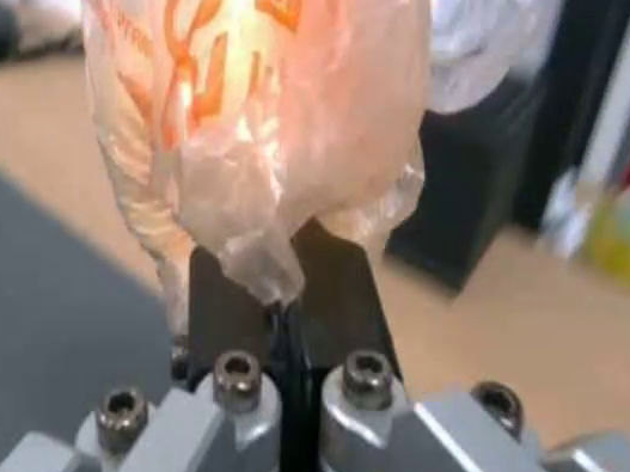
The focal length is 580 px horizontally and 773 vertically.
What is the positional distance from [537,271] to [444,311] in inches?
3.94

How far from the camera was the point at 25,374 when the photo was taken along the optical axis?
0.855 feet

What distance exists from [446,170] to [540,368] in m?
0.10

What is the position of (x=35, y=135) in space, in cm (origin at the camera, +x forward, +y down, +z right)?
(43.5, -6.0, -22.3)

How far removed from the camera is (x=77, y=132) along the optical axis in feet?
1.49

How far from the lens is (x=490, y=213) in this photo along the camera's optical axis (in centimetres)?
39.3

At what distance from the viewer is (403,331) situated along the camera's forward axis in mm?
354

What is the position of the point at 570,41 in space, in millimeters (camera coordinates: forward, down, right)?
(572, -133, 228)

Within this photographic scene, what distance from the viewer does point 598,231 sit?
0.74 meters

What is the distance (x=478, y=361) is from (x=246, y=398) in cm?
27.6

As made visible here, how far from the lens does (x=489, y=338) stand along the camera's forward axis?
366mm

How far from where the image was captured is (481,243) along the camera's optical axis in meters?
0.41

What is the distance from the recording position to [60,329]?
0.945 feet

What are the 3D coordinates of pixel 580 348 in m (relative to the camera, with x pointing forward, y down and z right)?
(0.381, 0.051, 0.156)

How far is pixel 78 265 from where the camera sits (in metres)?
0.33
